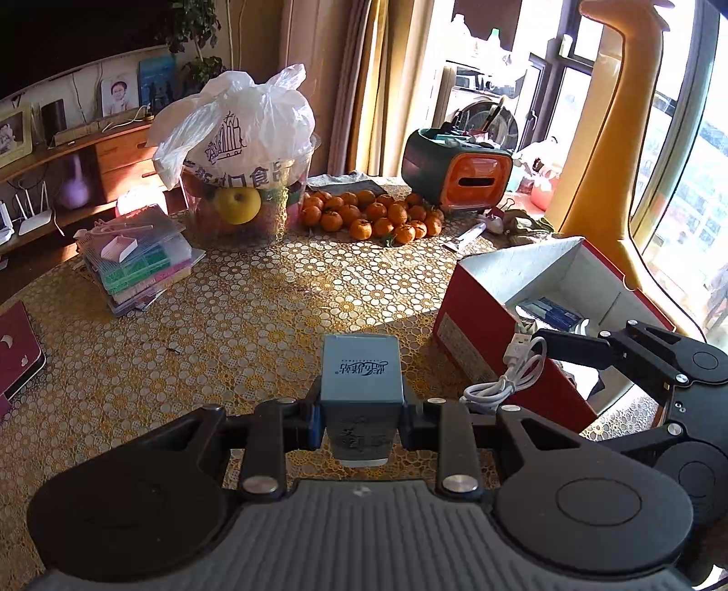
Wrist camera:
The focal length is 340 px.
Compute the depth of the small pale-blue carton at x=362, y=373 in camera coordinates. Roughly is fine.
12 centimetres

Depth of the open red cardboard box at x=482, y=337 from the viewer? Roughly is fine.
32 centimetres

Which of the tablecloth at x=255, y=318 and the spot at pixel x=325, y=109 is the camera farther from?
The spot at pixel x=325, y=109

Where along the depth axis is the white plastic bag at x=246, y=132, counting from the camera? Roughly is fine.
36 centimetres

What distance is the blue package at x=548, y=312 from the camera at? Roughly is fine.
43 centimetres

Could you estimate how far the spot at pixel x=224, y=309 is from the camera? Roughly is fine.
40 centimetres

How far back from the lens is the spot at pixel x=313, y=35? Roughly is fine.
116 centimetres

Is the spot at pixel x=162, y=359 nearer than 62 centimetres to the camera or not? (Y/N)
Y

